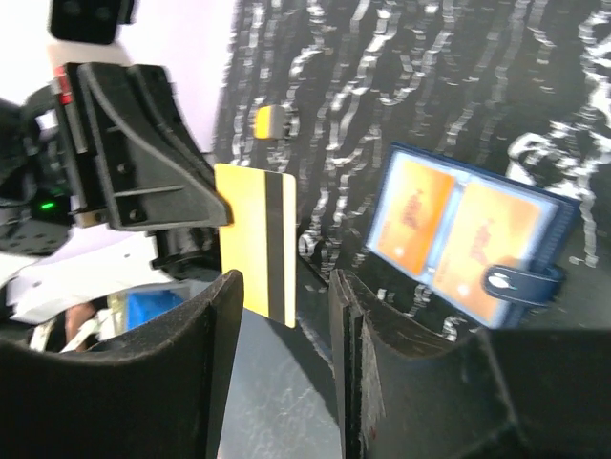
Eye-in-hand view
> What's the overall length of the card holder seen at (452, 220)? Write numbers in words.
Fifteen centimetres.
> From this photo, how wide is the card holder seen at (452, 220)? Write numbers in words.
Ten centimetres.
